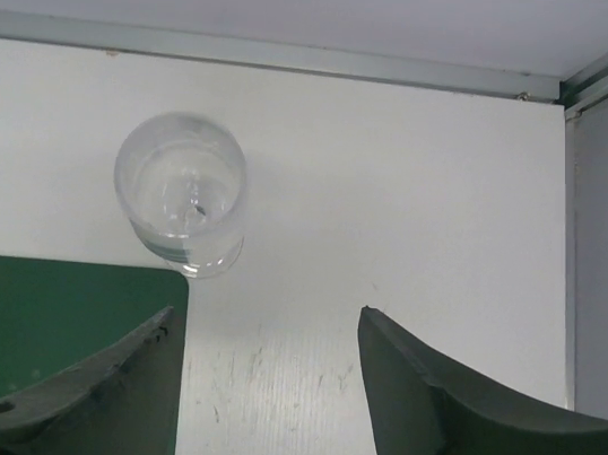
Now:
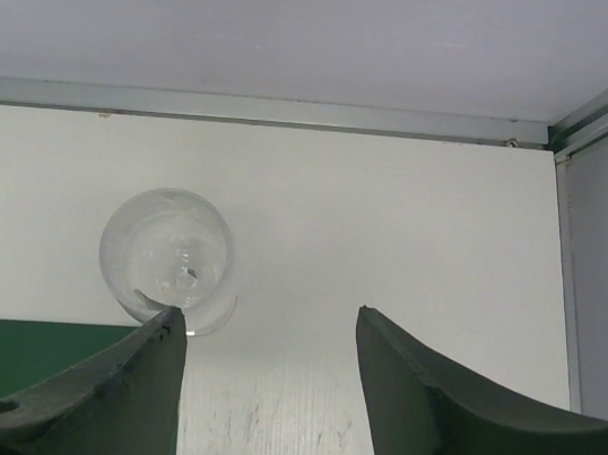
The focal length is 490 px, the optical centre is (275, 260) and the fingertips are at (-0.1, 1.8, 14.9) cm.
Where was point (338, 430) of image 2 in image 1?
[339, 374]
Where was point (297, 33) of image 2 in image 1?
out of view
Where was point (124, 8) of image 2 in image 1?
out of view
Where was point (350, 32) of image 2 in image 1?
out of view
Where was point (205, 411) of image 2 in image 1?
[209, 351]
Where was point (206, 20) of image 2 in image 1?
out of view
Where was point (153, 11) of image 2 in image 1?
out of view
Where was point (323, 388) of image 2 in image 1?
[326, 333]
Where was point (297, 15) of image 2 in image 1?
out of view
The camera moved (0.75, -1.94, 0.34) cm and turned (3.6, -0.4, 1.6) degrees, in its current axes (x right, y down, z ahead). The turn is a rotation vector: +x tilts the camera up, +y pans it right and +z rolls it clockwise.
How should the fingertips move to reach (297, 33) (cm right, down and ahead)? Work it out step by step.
In image 1: out of view, so can't triangulate
Depth ≈ 34.3 cm
Right of the camera ≈ 1.6 cm
Down from the camera ≈ -16.1 cm
From the fingertips = (right, down, depth) - fingertips = (1.6, -16.1, 34.3) - (-0.1, 1.8, 14.9) = (1.7, -17.9, 19.4) cm
Between the fingers? no
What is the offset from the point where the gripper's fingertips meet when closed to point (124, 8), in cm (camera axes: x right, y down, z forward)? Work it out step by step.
In image 1: out of view, so can't triangulate
Depth ≈ 31.7 cm
Right of the camera ≈ -9.9 cm
Down from the camera ≈ -16.5 cm
From the fingertips = (right, down, depth) - fingertips = (-9.9, -16.5, 31.7) - (-0.1, 1.8, 14.9) = (-9.8, -18.3, 16.8) cm
Between the fingers? no
